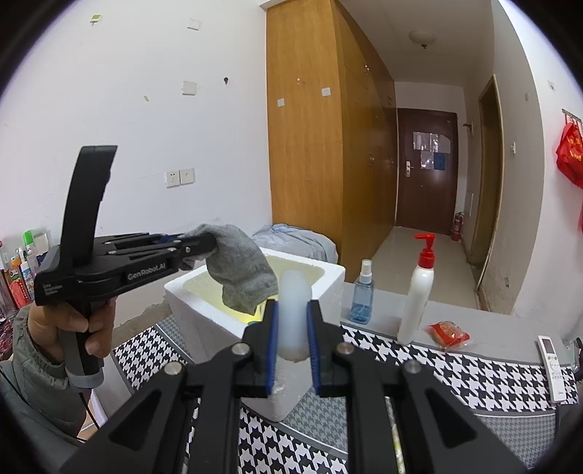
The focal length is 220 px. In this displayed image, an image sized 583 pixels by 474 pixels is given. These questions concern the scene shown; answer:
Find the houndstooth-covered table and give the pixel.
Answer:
(473, 375)

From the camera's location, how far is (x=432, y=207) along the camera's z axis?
3106mm

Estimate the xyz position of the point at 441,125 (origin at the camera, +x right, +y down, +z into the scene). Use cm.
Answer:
(236.9, -193.0, 253.7)

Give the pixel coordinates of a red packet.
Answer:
(445, 333)

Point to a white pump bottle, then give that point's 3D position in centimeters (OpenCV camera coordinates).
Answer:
(416, 291), at (19.4, 6.7, 30.4)

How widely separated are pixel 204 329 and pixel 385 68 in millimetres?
3463

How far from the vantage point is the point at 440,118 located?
2496 mm

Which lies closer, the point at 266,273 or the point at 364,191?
the point at 266,273

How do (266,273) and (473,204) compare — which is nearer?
(266,273)

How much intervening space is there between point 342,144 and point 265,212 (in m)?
0.765

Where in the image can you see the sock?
[244,273]

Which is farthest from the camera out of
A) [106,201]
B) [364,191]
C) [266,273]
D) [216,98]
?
[364,191]

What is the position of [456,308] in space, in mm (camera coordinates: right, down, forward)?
(383, 140, 402)

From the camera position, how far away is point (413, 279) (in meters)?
0.313

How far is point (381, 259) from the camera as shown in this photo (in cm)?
238.7

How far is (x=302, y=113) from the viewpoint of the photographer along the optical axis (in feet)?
4.313

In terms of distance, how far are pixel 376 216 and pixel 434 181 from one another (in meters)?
1.687

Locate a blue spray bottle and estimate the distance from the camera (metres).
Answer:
(362, 291), 0.392 metres

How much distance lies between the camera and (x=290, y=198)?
161.1 centimetres

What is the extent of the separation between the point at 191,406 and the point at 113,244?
0.172m

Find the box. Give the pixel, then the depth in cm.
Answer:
(204, 309), 21.0 cm

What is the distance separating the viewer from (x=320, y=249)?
1.404 metres

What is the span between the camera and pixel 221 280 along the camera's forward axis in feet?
0.843
